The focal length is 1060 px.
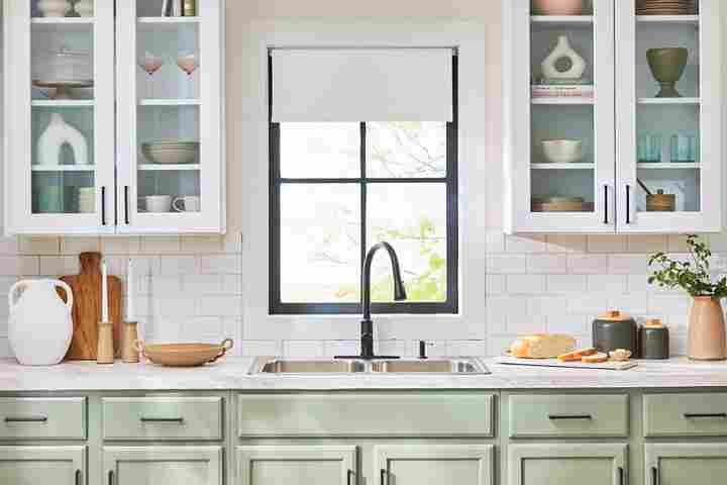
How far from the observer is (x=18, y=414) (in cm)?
364

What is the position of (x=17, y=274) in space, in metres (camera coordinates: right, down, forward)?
(-1.39, 0.13, 4.26)

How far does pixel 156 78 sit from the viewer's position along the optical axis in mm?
4004

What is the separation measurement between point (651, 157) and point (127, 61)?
2003 mm

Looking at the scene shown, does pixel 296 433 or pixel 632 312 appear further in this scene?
pixel 632 312

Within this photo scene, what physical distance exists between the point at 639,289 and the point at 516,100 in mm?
953

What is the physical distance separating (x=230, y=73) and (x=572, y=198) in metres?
1.44

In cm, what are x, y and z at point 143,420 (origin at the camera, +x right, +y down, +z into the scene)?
(-75, 61, 363)

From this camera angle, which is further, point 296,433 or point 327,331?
point 327,331

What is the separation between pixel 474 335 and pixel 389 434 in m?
0.78

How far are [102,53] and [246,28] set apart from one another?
2.00 ft

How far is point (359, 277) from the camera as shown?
179 inches

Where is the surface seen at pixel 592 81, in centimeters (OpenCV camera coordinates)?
(87, -61, 402)

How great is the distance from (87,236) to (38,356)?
0.54 m

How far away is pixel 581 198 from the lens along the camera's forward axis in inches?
158

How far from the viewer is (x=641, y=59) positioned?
4.02 m

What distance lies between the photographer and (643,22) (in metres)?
4.02

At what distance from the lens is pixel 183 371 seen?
379 cm

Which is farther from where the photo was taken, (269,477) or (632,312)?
(632,312)

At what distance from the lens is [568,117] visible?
159 inches

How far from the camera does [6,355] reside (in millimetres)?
4297
